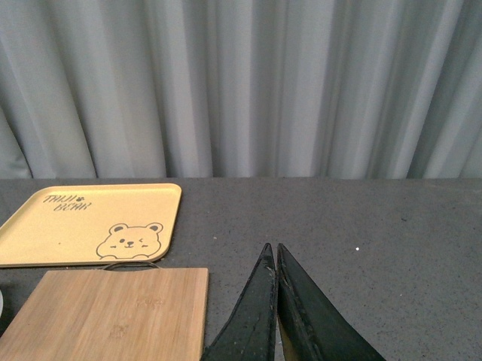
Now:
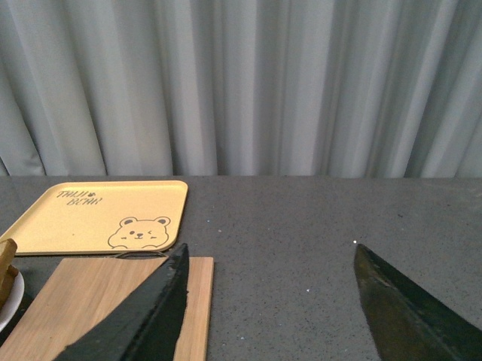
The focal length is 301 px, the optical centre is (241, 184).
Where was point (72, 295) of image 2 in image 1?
[56, 312]
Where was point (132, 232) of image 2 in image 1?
[122, 240]
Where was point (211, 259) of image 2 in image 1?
[205, 269]
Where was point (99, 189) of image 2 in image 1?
[88, 194]
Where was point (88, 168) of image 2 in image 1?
[77, 170]
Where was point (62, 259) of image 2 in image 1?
[47, 271]
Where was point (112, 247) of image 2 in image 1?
[101, 257]
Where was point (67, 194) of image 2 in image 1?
[54, 199]
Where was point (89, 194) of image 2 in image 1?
[78, 198]
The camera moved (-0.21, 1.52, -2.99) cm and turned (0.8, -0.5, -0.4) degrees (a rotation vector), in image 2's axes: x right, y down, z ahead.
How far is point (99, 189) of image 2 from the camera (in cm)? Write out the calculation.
Match in image 1: (88, 194)
Lens distortion: small
Without the rotation = (88, 194) rotated by (-0.8, 0.5, 0.4) degrees = (91, 197)
Parallax in x = 91 - 99 = -8 px, too small to triangulate
Estimated depth ≈ 68.6 cm
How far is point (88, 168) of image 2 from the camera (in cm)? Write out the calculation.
Match in image 1: (77, 170)
Lens distortion: small
Without the rotation = (77, 170) rotated by (-0.8, 0.5, 0.4) degrees = (81, 173)
Parallax in x = 81 - 88 = -7 px, too small to triangulate
Estimated depth ≈ 73.1 cm
